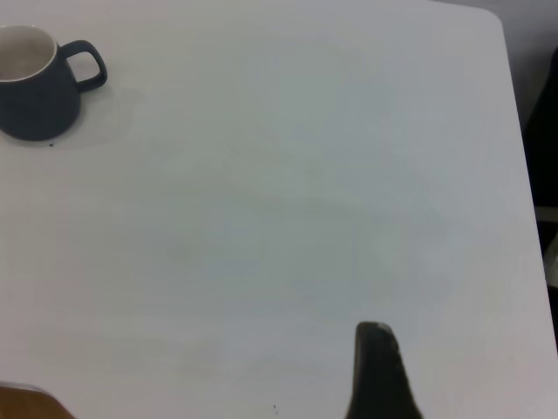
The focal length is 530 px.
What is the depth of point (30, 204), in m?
0.52
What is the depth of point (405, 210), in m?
0.55
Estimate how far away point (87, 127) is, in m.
0.57
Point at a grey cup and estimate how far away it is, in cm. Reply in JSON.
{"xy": [35, 82], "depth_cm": 48.7}
